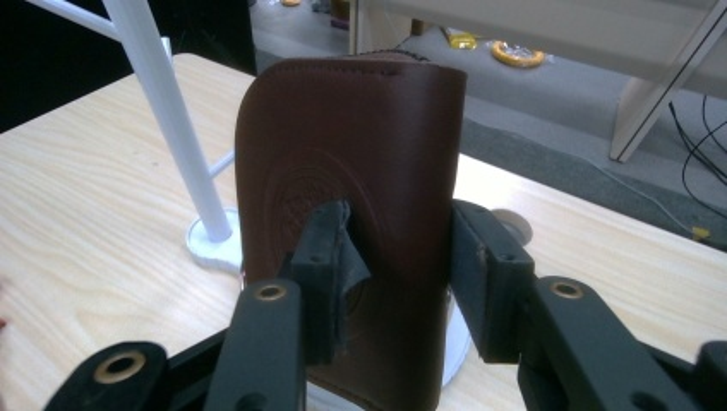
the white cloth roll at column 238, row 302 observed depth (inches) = Not in frame
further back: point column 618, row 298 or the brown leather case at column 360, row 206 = point column 618, row 298
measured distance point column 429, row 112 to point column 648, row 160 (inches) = 75.7
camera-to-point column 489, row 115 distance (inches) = 69.6
